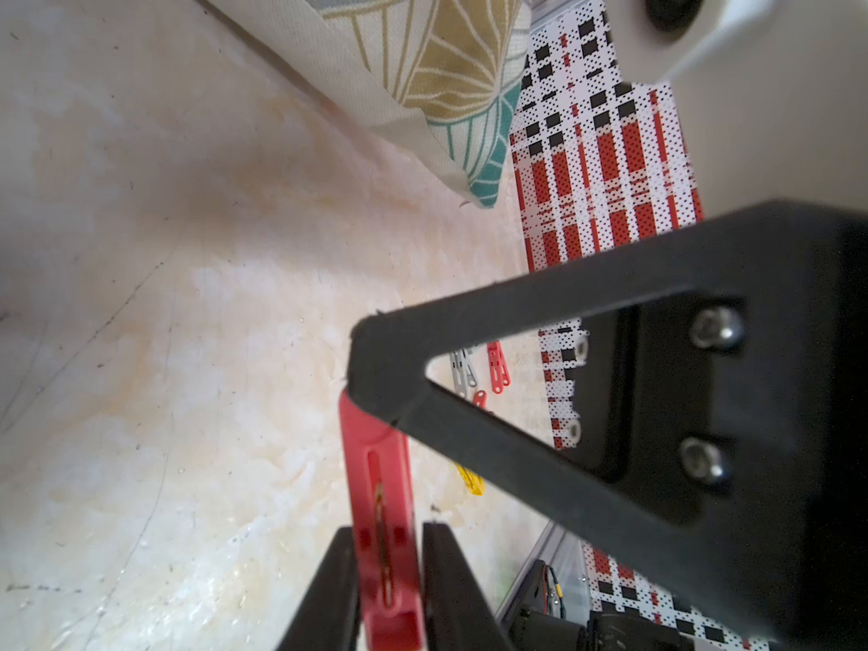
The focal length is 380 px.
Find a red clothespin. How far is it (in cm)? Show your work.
Location: (378, 464)
Edges: (352, 525), (413, 518)
Apparent size = sqrt((413 - 352)^2 + (525 - 518)^2) = 61 px
True size ≈ 1.3 cm
Depth = focal length * true size / apparent size = 380 * 1.3 / 61 = 8.1 cm
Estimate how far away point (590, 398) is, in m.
0.093
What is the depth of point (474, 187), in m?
0.251
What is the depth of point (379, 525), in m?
0.080
